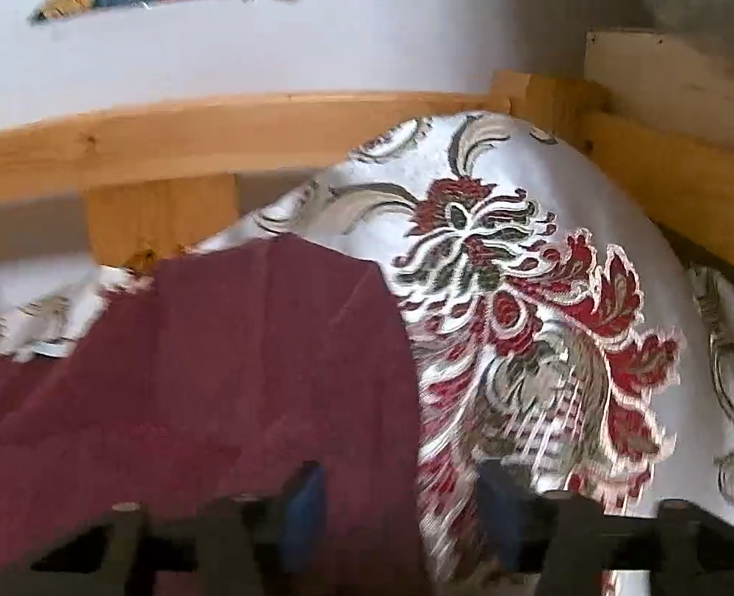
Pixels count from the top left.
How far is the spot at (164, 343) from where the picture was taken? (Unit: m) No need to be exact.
0.28 m
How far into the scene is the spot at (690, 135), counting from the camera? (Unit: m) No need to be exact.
0.28 m
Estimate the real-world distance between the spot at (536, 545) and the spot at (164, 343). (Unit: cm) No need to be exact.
24 cm
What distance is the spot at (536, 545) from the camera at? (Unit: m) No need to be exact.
0.09 m
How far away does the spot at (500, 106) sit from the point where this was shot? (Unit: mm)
384 mm
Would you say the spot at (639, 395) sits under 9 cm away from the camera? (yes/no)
no
